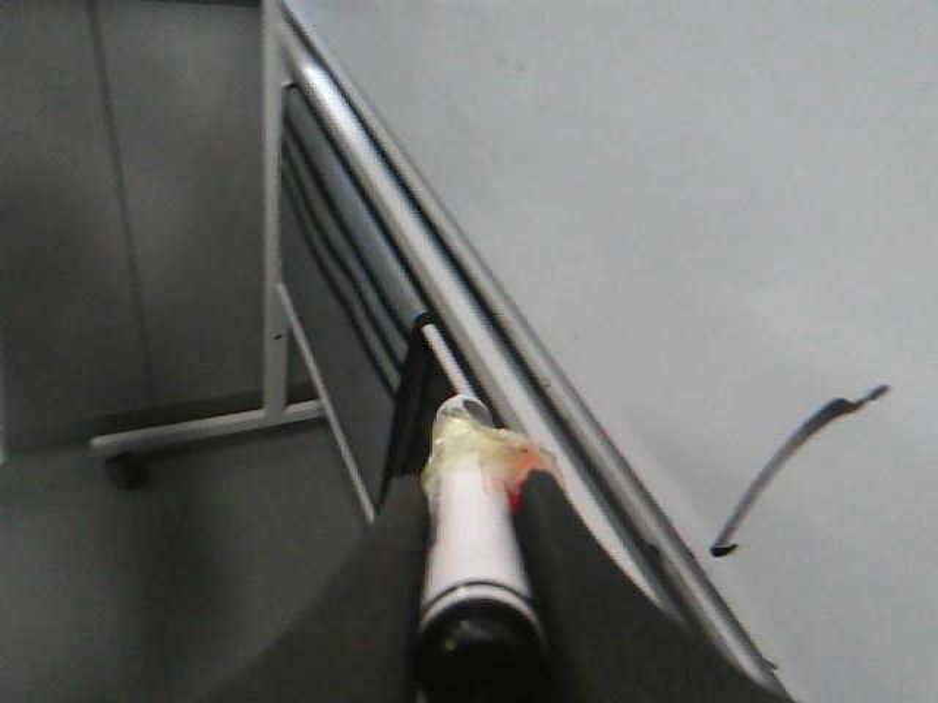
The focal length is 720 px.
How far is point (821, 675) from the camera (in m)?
0.261
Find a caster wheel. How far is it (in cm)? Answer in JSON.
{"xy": [125, 469], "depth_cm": 116.7}
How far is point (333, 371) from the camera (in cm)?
80.3
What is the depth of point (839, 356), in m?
0.234
